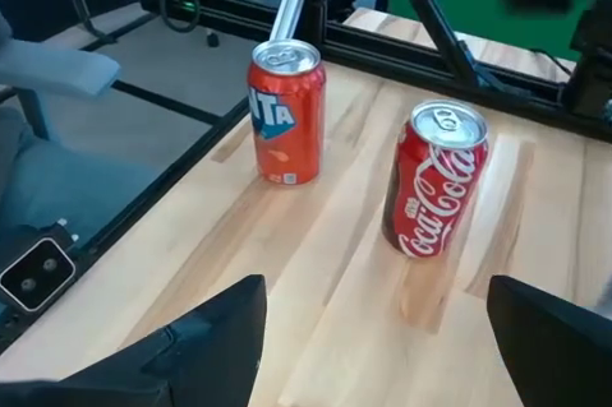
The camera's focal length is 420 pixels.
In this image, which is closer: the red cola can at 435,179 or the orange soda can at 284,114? Going with the red cola can.
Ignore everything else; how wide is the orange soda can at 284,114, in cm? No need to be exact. I'd estimate 6 cm.
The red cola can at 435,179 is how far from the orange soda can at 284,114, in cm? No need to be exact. approx 14 cm
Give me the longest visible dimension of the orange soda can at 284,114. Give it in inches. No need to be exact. It comes to about 5 in.
